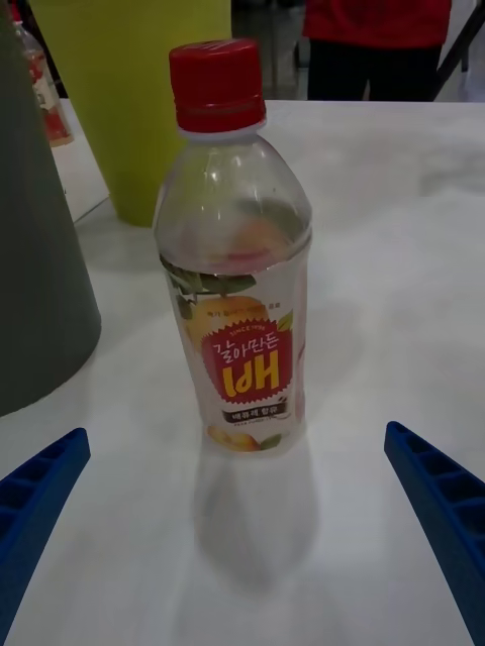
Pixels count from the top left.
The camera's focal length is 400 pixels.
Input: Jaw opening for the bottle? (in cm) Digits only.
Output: 6.1
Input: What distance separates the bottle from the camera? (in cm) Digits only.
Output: 14.6
